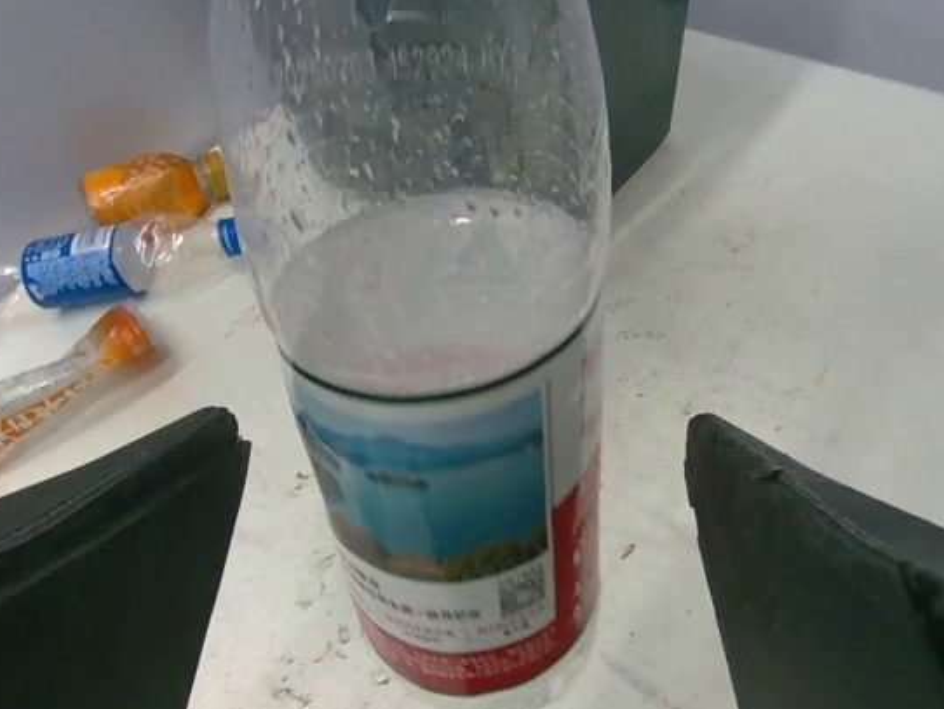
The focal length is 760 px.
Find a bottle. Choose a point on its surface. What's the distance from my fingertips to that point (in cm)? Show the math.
Where the fingertips would meet: pixel (459, 426), depth: about 14.9 cm
Bottle: pixel (173, 183), depth: about 62.8 cm
Ahead = object depth - fingertip depth = 62.8 - 14.9 = 47.9 cm
Right of the fingertips: about -25.6 cm
Down from the fingertips: about -14.8 cm
Total distance = sqrt(ahead^2 + right^2 + down^2) = sqrt(47.9^2 + (-25.6)^2 + (-14.8)^2) = 56.3 cm
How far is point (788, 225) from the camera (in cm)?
56.9
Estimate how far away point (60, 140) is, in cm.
61.4
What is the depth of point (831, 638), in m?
0.086
